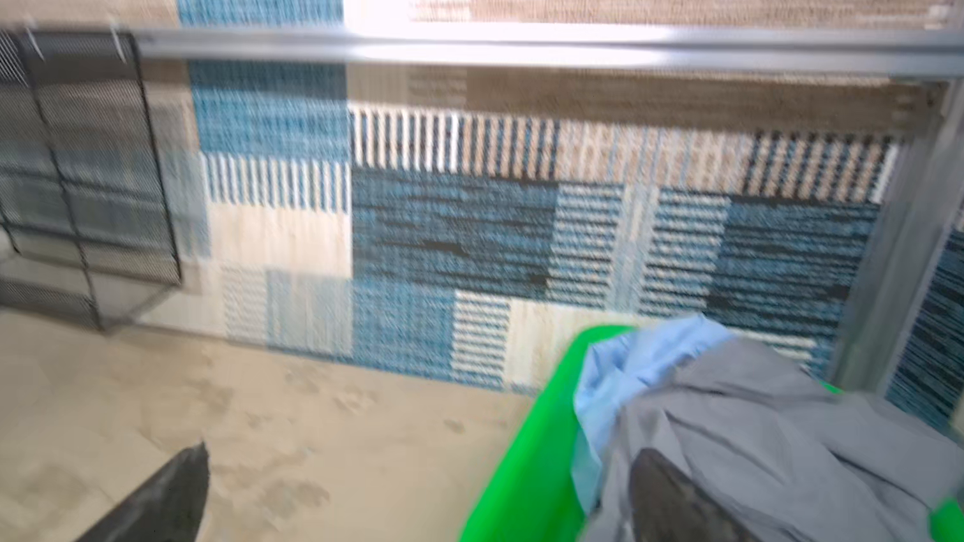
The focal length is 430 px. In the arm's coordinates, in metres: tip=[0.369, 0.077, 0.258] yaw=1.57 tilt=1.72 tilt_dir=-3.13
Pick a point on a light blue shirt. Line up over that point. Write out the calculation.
Light blue shirt: at (628, 363)
Spot straight below the gripper: below the image
Gap right in the image ~ 0.215 m
Gap up in the image ~ 0.289 m
Image right, in the arm's axes = (cos(yaw), sin(yaw)) = (cos(1.57), sin(1.57)) = (0.001, 1.000)
Image up, in the arm's axes = (-sin(yaw), cos(yaw)) = (-1.000, 0.001)
Move = gap right * image right + gap up * image up = 0.215 * (0.001, 1.000) + 0.289 * (-1.000, 0.001) = (-0.289, 0.215) m
Goal = tip + move = (0.369, 0.077) + (-0.289, 0.215) = (0.080, 0.292) m
Length of the move = sqrt((-0.289)**2 + 0.215**2) = 0.360 m
Lined up already (within 0.02 m)? 0.360 >= 0.02, so no
